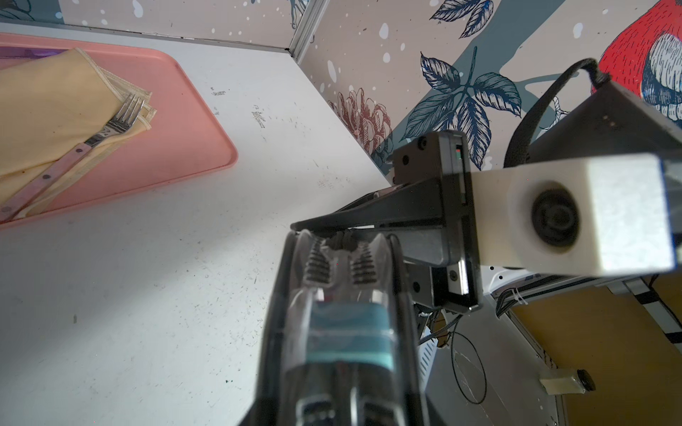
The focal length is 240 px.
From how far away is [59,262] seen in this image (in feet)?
0.86

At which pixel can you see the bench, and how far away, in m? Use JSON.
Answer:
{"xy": [147, 294], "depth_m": 0.290}

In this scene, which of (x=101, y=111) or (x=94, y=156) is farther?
(x=101, y=111)

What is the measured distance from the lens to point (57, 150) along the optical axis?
29.6 cm

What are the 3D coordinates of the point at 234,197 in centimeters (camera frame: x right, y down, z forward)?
(-18.3, -1.7, 41.9)

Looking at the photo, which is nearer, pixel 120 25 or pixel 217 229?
pixel 217 229

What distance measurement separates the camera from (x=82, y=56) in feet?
1.17

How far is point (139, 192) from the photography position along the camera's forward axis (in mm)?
338

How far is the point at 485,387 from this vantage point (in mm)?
539

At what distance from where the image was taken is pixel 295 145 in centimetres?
57.9

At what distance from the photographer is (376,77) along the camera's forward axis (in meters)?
0.73

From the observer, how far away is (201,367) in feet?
0.94

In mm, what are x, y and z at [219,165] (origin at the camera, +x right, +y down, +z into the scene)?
(-215, -72, 430)

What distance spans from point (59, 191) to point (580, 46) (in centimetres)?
88.2

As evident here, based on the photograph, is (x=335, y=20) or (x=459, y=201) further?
(x=335, y=20)

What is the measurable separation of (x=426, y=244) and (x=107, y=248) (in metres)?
0.36

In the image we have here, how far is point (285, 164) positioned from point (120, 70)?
311 millimetres

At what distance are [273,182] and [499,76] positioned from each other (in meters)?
0.57
